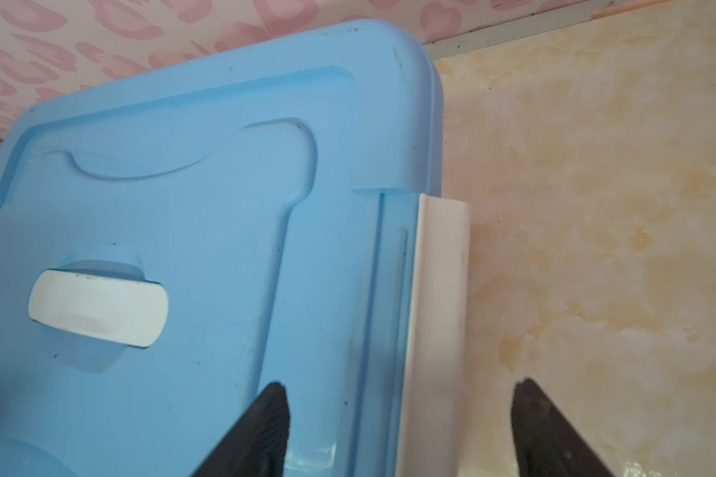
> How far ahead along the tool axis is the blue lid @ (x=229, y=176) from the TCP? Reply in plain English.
The approach depth from the fingertips to the blue lid @ (x=229, y=176) is about 8.4 centimeters.
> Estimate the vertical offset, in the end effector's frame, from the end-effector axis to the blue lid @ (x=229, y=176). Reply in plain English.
For the arm to point straight at the blue lid @ (x=229, y=176), its up/down shift in the tool frame is 2.2 centimeters up.
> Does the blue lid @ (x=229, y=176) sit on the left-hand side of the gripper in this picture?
yes
